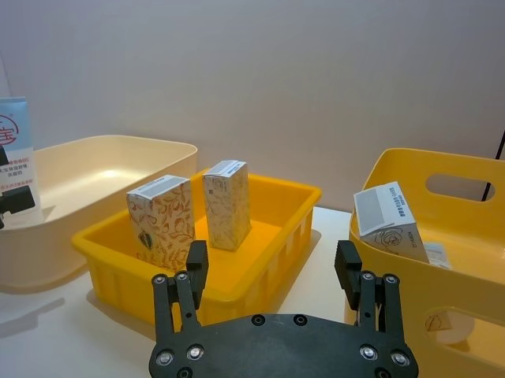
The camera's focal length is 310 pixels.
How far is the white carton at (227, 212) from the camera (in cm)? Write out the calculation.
Actual size ~ 11.1 cm
Edge pixels: (224, 161), (230, 250)
Size in the image = sqrt((230 - 224)**2 + (250 - 161)**2) = 89 px
Distance = focal length * actual size / size in the image = 310 * 11.1 / 89 = 38.7 cm
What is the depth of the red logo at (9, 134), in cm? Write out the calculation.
Actual size ~ 3.2 cm
Edge pixels: (9, 118), (9, 143)
Size in the image = 143 - 118 = 25 px
Distance = focal length * actual size / size in the image = 310 * 3.2 / 25 = 39.7 cm
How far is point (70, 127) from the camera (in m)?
0.70
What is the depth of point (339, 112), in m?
0.46
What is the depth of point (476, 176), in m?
0.40
